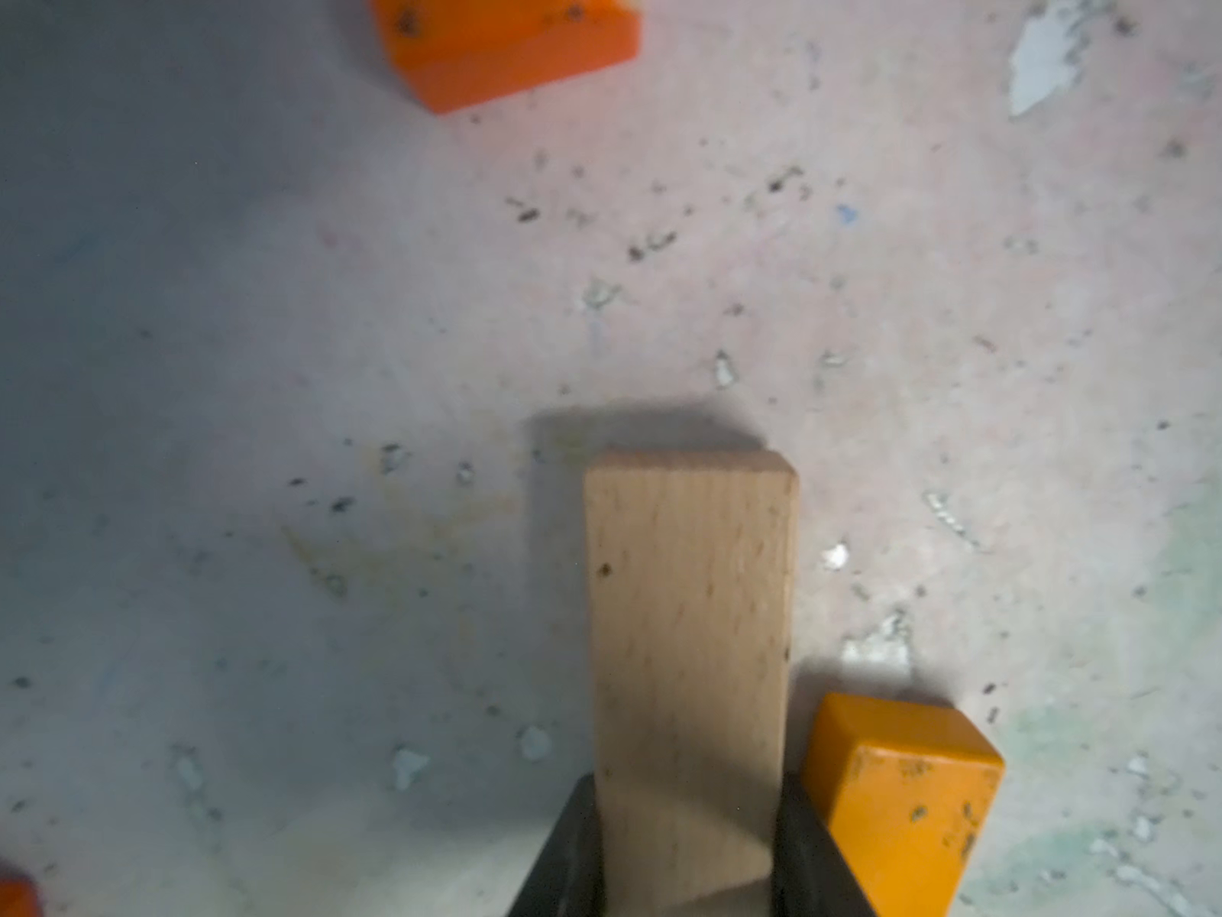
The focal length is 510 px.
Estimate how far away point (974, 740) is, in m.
0.088
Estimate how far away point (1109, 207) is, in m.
0.077
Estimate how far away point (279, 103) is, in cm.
6.4
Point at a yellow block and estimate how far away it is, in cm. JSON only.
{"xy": [903, 769], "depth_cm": 8.2}
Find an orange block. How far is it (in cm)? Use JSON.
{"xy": [470, 52], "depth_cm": 5.6}
